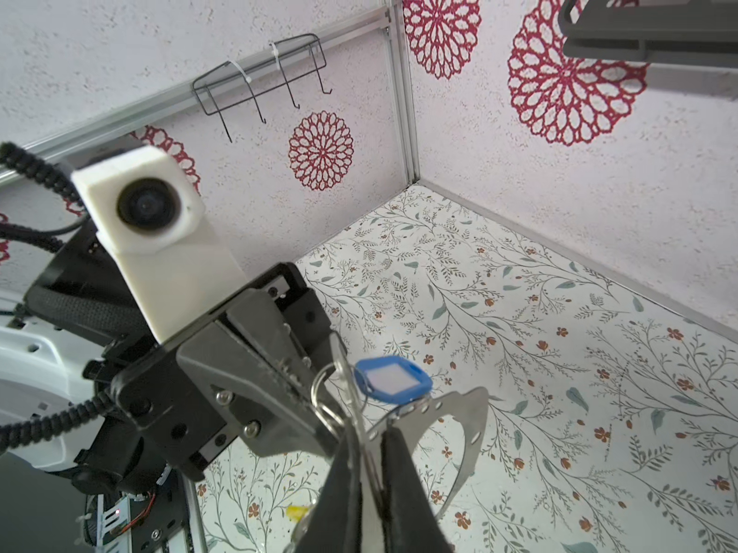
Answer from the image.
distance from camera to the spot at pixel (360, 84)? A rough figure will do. 28 inches
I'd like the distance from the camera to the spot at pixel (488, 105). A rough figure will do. 24 inches
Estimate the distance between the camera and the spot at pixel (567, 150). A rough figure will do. 20 inches
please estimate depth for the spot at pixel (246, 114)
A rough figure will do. 24 inches
